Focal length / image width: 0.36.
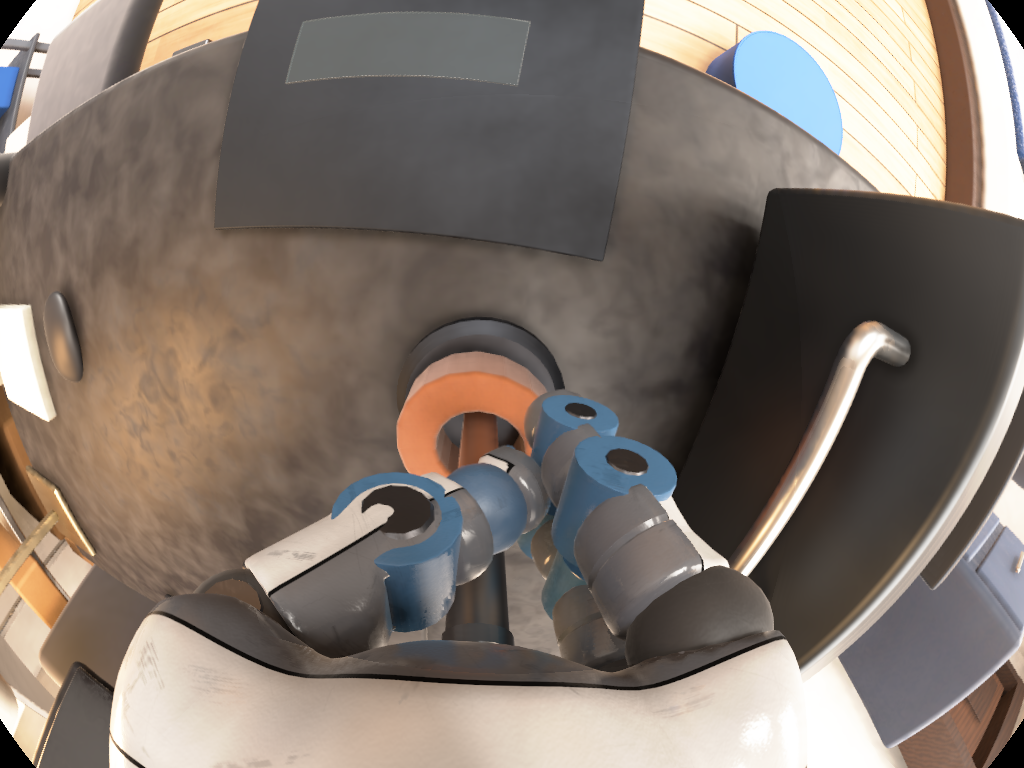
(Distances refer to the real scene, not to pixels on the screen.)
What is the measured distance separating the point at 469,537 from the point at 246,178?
24.6cm

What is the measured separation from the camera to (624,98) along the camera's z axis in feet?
0.539

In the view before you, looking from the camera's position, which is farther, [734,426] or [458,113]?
[734,426]

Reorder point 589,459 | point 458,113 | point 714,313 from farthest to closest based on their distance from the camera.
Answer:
point 714,313, point 458,113, point 589,459

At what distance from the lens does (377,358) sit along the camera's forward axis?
0.759 feet

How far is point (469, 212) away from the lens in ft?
0.625

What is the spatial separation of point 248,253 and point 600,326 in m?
0.243

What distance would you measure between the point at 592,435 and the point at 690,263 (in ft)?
0.623

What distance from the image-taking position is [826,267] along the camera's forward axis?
130mm

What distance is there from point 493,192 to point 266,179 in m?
0.144

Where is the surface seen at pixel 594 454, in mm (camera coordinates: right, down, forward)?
(17, 15, 75)

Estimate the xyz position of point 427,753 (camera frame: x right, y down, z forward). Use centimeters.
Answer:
(-0.7, 2.9, 1.8)

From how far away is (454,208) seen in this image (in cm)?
18.9

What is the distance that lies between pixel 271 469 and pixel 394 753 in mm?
319

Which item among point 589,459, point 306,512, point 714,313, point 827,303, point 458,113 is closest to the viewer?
point 589,459

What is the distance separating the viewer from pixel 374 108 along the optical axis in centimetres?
15.9

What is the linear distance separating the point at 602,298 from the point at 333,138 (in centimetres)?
19.4

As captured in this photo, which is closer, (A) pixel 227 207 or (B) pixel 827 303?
(B) pixel 827 303

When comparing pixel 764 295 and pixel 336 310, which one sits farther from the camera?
pixel 336 310

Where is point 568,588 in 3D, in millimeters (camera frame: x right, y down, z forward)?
(14, 51, 81)

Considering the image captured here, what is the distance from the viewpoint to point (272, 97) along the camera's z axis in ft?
0.475

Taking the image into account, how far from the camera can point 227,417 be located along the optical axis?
0.792ft

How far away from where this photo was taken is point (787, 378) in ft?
0.518
